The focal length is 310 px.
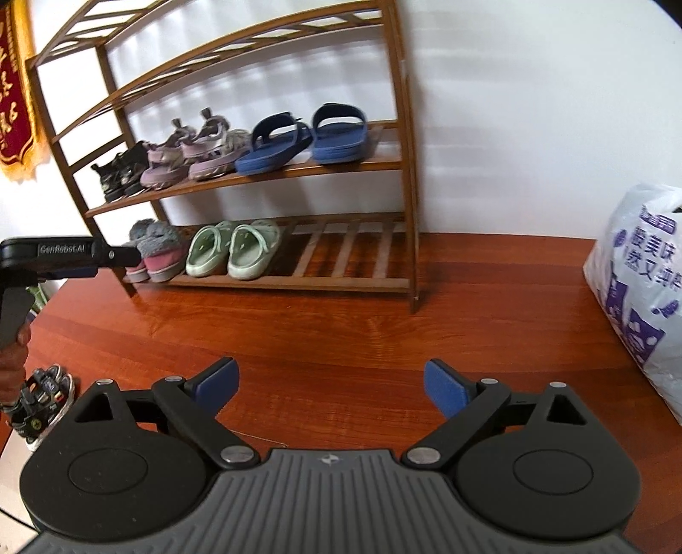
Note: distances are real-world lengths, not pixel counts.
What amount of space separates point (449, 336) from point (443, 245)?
238 mm

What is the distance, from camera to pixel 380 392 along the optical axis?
41.1 centimetres

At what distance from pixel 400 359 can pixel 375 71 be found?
0.487 metres

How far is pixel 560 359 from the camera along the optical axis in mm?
375

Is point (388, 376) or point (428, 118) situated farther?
point (428, 118)

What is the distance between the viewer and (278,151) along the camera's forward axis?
14.97 inches

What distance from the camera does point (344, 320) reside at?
52.3 centimetres

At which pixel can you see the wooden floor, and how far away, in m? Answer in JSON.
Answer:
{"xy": [179, 315], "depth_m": 0.609}

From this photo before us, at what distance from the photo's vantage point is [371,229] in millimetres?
688

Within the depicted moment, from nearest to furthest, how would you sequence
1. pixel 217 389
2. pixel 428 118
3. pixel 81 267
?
pixel 217 389
pixel 81 267
pixel 428 118

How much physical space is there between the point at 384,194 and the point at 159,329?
1.796ft

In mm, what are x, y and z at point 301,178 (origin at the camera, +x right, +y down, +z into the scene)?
(-64, -227, 653)

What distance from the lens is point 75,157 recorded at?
0.733 m

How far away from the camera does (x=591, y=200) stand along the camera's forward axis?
49.5 cm

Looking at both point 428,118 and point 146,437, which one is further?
point 428,118

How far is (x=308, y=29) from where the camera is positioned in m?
0.376

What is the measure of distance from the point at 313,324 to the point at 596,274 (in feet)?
1.647

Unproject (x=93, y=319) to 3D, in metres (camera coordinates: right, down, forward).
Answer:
(-0.624, 0.092, 0.655)

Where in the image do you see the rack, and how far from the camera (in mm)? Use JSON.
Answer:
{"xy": [405, 179], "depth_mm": 361}
